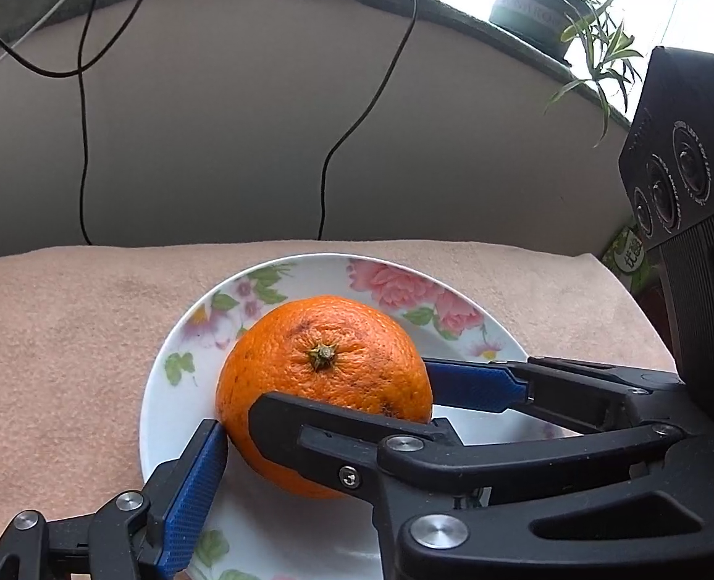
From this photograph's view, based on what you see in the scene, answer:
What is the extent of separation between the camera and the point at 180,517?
6.7cm

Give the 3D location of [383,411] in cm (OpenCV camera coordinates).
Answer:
(0.8, 3.3, 10.1)

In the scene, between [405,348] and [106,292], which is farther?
[106,292]

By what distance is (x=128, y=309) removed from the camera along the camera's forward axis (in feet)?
0.540

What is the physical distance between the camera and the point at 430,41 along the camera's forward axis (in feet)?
0.992

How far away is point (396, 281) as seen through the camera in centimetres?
19.7

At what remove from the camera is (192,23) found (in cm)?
22.1

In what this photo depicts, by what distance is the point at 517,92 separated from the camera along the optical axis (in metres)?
0.373

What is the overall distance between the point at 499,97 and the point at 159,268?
0.389 m

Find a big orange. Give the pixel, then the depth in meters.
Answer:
[325,391], 0.100 meters

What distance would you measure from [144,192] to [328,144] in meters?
0.178

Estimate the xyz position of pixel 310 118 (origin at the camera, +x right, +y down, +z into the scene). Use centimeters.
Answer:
(-3.9, -15.7, 31.9)

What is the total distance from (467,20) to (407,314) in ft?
1.025

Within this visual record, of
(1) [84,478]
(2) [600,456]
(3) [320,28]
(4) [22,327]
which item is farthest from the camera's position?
(3) [320,28]

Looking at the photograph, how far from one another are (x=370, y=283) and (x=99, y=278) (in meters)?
0.147

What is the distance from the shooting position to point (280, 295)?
17.0 centimetres

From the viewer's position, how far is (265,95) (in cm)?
28.8

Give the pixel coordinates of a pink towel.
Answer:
[11,348]

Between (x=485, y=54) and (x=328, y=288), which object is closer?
(x=328, y=288)
